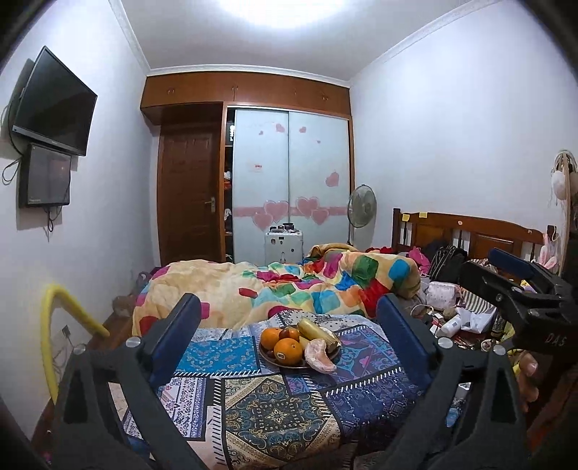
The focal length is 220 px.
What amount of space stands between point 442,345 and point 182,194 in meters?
3.039

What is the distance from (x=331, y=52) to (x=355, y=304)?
7.860 feet

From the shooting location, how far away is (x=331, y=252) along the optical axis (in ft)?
4.315

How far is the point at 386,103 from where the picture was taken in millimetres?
1823

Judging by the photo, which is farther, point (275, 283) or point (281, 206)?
point (281, 206)

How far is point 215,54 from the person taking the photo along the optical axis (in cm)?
171.5

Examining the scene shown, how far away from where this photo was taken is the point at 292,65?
2.067 metres

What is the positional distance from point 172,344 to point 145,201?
2897 mm

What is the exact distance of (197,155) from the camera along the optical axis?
2646 millimetres

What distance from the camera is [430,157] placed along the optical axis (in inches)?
56.17

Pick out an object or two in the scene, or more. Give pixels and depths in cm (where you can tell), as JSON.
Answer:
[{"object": "patterned blue cloth", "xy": [275, 409], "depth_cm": 29.6}, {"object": "yellow tube", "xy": [73, 303]}, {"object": "colourful quilt", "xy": [289, 289], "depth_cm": 98.5}, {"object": "banana", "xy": [318, 331], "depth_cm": 47.2}, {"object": "wooden headboard", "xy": [470, 231], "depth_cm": 112.7}]

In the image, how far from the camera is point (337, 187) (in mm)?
2554

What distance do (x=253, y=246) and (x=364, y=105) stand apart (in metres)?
2.081

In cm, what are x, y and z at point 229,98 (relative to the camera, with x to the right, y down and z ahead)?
(-67.3, -149.2, 207.9)

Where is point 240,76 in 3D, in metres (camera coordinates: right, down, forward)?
(-0.570, -1.827, 2.068)

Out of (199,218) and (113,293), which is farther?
(199,218)

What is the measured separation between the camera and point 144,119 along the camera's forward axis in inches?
79.33
